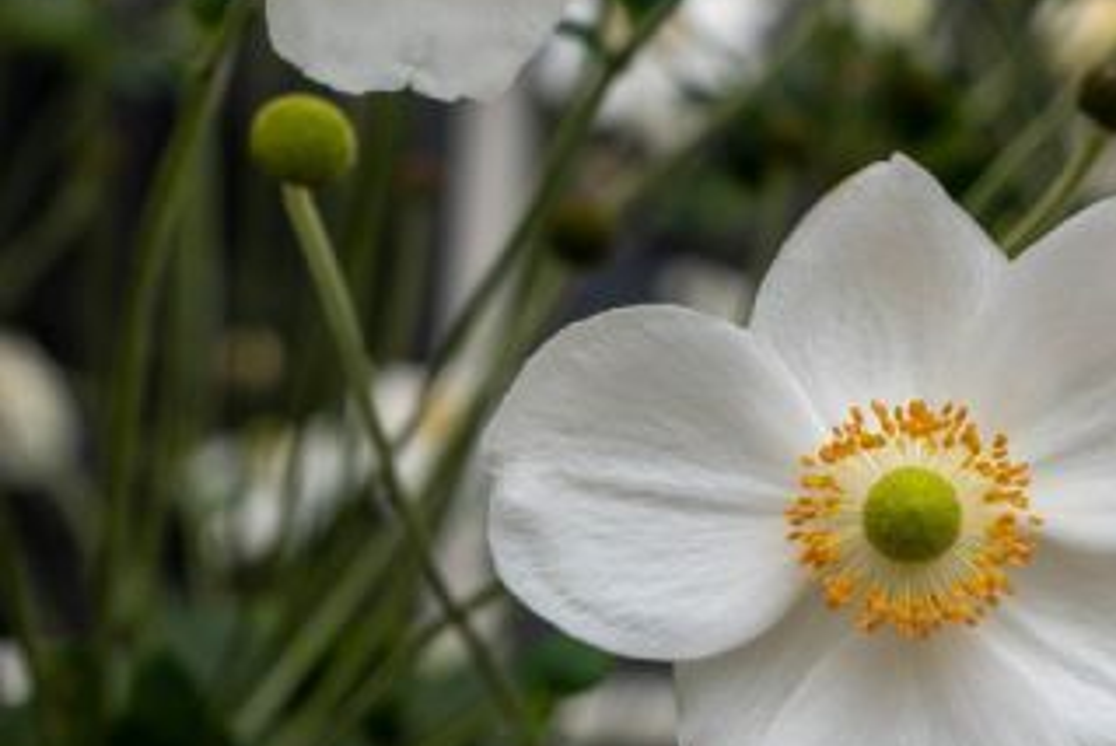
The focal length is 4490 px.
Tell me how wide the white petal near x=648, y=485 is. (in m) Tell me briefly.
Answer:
Maybe 0.029 m.
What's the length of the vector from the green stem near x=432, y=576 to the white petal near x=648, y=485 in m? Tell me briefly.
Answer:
Straight line: 0.039 m.
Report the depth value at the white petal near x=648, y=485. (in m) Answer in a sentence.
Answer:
It's roughly 0.368 m from the lens.
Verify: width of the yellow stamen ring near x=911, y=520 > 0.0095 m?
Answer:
Yes
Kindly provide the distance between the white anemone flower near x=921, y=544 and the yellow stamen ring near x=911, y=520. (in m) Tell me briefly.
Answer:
Just about 0.006 m.
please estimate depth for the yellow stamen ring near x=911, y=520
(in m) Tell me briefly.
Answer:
Looks like 0.364 m.
